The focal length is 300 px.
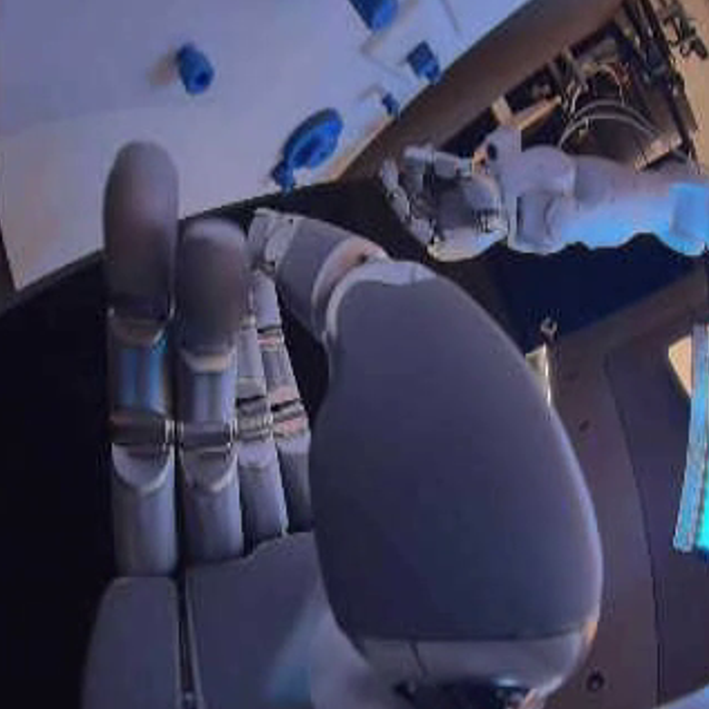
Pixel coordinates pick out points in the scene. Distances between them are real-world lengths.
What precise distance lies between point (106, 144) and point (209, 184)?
0.365 ft

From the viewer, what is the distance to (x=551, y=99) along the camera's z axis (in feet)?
3.538

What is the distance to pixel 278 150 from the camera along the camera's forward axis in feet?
0.773

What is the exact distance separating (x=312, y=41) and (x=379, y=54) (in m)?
0.077

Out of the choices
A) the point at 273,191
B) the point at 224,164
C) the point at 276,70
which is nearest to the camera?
the point at 276,70

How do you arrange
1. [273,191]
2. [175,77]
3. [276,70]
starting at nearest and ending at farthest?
1. [175,77]
2. [276,70]
3. [273,191]

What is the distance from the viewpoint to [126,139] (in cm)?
10.6

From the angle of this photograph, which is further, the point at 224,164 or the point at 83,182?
the point at 224,164

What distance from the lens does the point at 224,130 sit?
162mm

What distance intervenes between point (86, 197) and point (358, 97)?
229mm

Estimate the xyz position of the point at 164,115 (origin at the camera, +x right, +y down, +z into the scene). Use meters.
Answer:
(-0.092, -0.094, 0.112)

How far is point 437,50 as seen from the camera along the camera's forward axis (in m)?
0.222

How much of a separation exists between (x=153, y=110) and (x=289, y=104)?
0.348ft

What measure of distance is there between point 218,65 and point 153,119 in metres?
0.038

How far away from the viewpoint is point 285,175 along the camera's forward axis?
0.257 meters

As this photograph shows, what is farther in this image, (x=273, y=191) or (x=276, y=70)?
(x=273, y=191)

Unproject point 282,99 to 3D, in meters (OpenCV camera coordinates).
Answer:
(-0.047, -0.139, 0.174)

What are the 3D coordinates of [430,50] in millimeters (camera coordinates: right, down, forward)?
(66, -204, 202)

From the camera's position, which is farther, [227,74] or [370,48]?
[370,48]

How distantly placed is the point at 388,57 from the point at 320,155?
9.3 centimetres

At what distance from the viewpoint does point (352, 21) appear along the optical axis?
0.142m

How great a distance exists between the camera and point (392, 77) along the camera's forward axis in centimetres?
23.2

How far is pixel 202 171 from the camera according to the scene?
0.183m
